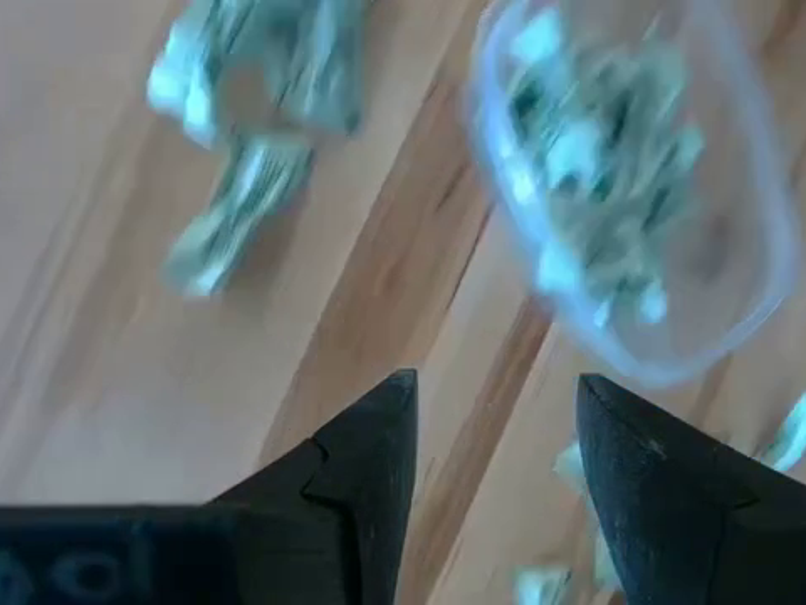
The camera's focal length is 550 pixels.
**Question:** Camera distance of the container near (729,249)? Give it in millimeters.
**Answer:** ~259 mm

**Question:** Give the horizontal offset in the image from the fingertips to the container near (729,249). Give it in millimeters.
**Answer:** 120 mm to the right

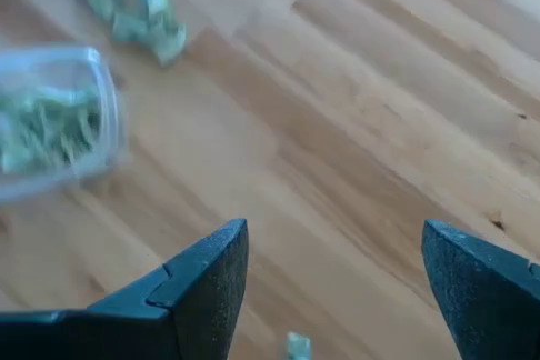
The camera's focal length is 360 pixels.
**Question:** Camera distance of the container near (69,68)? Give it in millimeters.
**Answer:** ~307 mm

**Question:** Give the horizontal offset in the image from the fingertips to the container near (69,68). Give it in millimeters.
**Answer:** 215 mm to the left

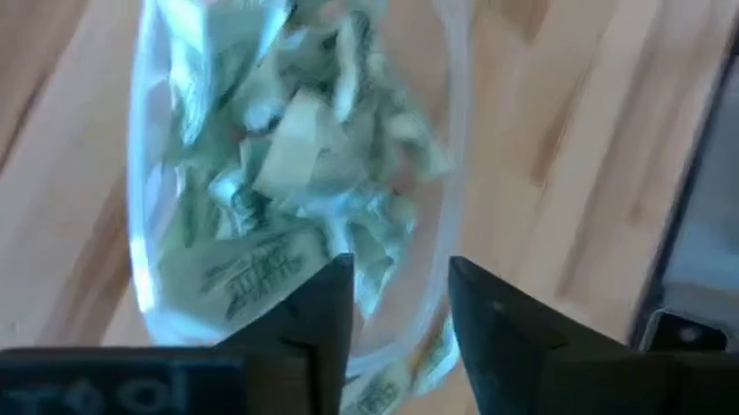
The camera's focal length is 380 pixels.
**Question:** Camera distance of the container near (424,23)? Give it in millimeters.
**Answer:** ~171 mm

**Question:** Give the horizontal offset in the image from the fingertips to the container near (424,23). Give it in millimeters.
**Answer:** 13 mm to the right

